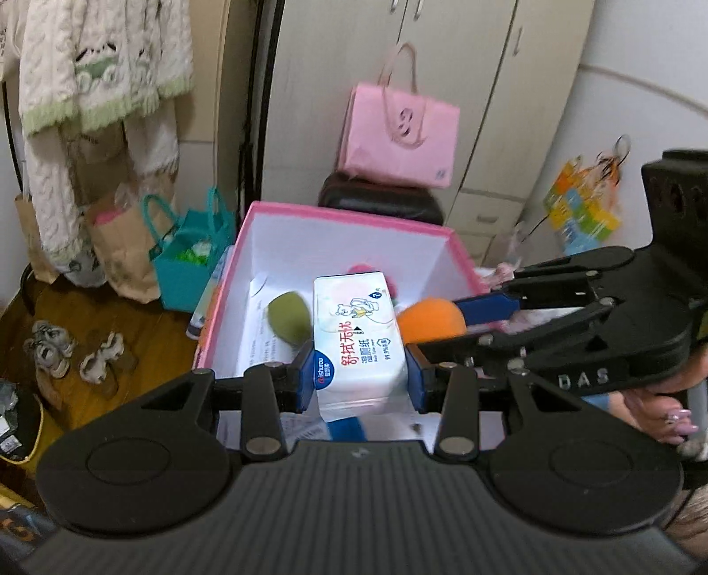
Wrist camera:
Looking at the open pink box at (345,212) and the pink tote bag at (398,137), what sits nearer the lens is the open pink box.
Looking at the ball at (432,320) and the spot at pixel (321,174), what sits nearer the lens is the ball at (432,320).
Looking at the spot at pixel (456,174) and the teal bag at (190,252), what sits nearer the lens is the teal bag at (190,252).
Looking at the black case at (381,199) and the spot at pixel (397,262), what sits nearer the lens is the spot at pixel (397,262).
Looking at the spot at pixel (529,134) and the spot at pixel (547,49), what sits nearer the lens is the spot at pixel (547,49).
From the lens, the spot at pixel (562,29) is about 0.739 m away.
The spot at pixel (157,349) has a depth from the camera of 0.942 m.
